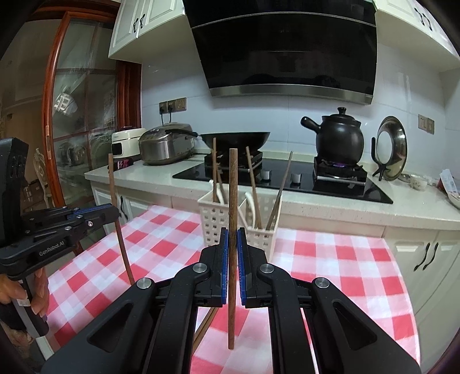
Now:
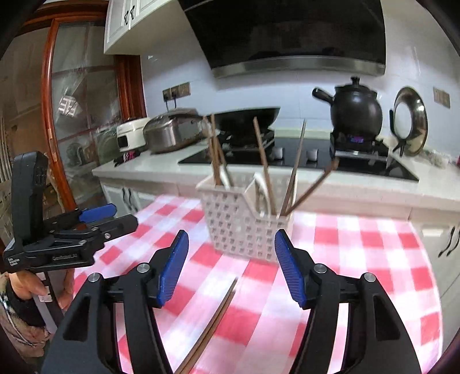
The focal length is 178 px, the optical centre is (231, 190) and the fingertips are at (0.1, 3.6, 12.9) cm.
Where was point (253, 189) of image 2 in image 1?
[244, 206]
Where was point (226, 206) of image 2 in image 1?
[221, 219]
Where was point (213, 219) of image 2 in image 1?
[209, 230]
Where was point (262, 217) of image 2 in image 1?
[250, 230]
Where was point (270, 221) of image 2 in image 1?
[256, 234]
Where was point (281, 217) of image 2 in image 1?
[266, 231]
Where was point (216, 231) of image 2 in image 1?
[211, 240]
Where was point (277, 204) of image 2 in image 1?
[262, 220]
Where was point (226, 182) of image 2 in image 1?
[222, 199]
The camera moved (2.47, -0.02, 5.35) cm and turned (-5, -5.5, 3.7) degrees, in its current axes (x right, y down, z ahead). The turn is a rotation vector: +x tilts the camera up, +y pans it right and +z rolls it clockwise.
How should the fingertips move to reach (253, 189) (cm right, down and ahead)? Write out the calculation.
Match in image 1: (244, 206)
Lens distortion: small
Corrected for the turn = (244, 206) rotated by (5, 5.5, -3.7) degrees = (262, 189)
Shift in x = 262 − 253 = 9 px, too small to triangulate
Depth ≈ 29.3 cm
Right of the camera = (x − centre x) × depth ÷ focal length = (253 − 231) × 29.3 ÷ 178 = 3.6 cm
Down from the camera = (y − centre y) × depth ÷ focal length = (189 − 190) × 29.3 ÷ 178 = -0.2 cm
From the fingertips = (right, down, depth) − fingertips = (3.6, -0.2, 29.3) − (0.1, 3.6, 12.9) = (3.5, -3.8, 16.4) cm
If I closed now, would that point be between the fingertips? no
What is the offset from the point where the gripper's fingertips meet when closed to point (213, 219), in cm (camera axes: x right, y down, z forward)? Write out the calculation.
Match in image 1: (209, 230)
Lens distortion: small
Corrected for the turn = (209, 230) rotated by (5, 5.5, -3.7) degrees = (228, 215)
Shift in x = 228 − 213 = 15 px
Pixels from centre = 228 − 231 = -3 px
Depth = (focal length × move right − pixels from centre × move ahead) ÷ shift = (178 × 2.47 − (-3) × 5.35) ÷ 15 = (439.66 − (-16.05)) ÷ 15 = 455.71 ÷ 15 = 30.4 cm
Right of the camera = (x − centre x) × depth ÷ focal length = (213 − 231) × 30.4 ÷ 178 = -3.1 cm
Down from the camera = (y − centre y) × depth ÷ focal length = (219 − 190) × 30.4 ÷ 178 = 5.0 cm
From the fingertips = (right, down, depth) − fingertips = (-3.1, 5.0, 30.4) − (0.1, 3.6, 12.9) = (-3.2, 1.4, 17.5) cm
If I closed now, would that point be between the fingertips? no
